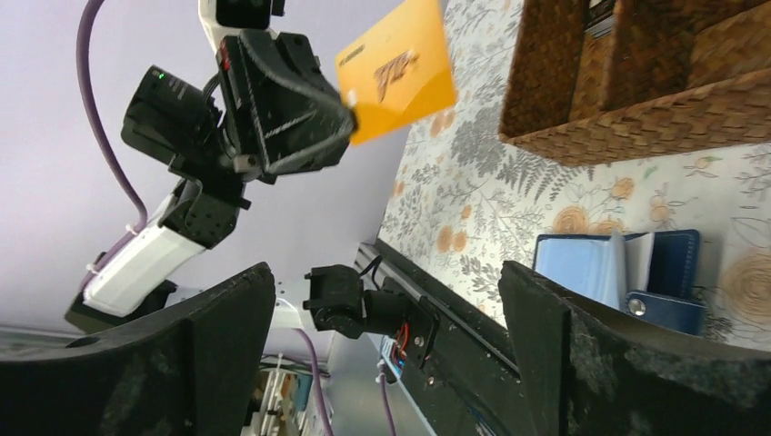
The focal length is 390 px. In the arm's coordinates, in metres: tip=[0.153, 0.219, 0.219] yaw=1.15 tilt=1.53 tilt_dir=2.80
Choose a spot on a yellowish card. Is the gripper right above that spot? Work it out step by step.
Yellowish card: at (395, 72)
Going straight down, the gripper lands at: (729, 342)
Error right in the image: about 0.014 m (measured parallel to the ground, though from here the point appears left of the landing spot)
Error up in the image: about 0.106 m
Image right, in the arm's axes = (cos(yaw), sin(yaw)) = (cos(1.15), sin(1.15)) = (0.408, 0.913)
Image up, in the arm's axes = (-sin(yaw), cos(yaw)) = (-0.913, 0.408)
Move = error right * image right + error up * image up = 0.014 * (0.408, 0.913) + 0.106 * (-0.913, 0.408) = (-0.091, 0.056) m
Target = tip + move = (0.153, 0.219) + (-0.091, 0.056) = (0.062, 0.275) m
Distance to move = sqrt((-0.091)^2 + 0.056^2) = 0.107 m
Lined up (within 0.02 m)? 0.107 >= 0.02, so no
